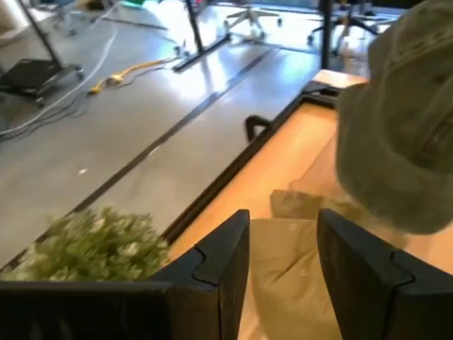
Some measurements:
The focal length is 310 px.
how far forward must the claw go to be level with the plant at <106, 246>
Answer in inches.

Around 7.8 in forward.

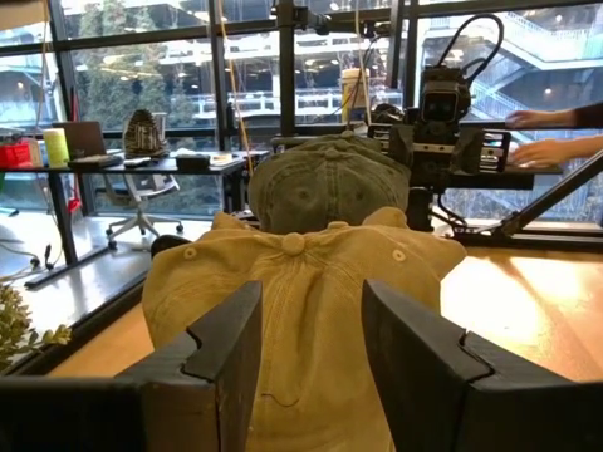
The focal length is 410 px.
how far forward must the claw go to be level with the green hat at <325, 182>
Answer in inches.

Around 13.5 in forward.

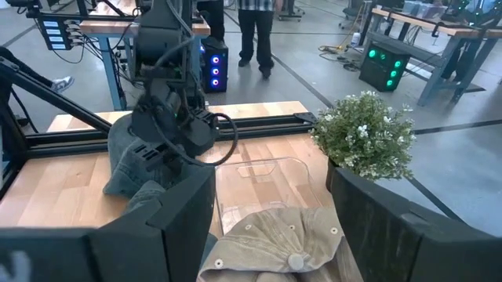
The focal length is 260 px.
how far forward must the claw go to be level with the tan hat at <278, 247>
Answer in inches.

Around 4.6 in forward.

